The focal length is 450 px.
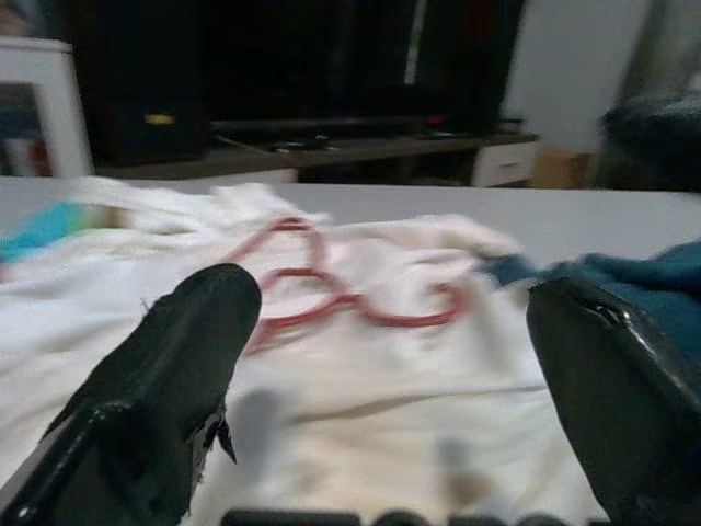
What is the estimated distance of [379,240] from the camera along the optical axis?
41.5 centimetres

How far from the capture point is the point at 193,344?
7.2 centimetres

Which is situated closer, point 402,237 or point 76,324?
point 76,324

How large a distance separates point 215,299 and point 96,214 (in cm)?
38.9

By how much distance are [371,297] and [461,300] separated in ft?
0.198

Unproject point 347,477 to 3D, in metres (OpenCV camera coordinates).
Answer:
(-0.003, 0.096, 0.196)

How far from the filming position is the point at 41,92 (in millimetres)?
974

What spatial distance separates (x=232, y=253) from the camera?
40.4cm

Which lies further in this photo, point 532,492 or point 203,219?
point 203,219

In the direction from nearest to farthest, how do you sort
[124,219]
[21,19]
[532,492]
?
[532,492] → [124,219] → [21,19]

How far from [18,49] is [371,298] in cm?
105.2

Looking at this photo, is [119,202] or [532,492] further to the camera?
[119,202]

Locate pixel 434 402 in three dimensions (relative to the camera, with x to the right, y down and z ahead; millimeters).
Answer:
(40, 70, 219)

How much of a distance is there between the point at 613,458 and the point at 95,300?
224 mm

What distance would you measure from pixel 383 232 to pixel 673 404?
0.367 m

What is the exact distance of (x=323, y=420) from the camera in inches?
8.76

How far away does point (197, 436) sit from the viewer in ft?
0.244

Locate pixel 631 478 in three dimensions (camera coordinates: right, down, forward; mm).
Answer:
(43, 34, 68)

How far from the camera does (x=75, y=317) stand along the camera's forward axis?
20.6 cm

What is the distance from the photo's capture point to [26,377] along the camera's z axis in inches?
7.05

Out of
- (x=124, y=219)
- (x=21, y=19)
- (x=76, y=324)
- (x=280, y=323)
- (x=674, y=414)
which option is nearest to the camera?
(x=674, y=414)

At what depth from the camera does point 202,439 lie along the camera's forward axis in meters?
0.076
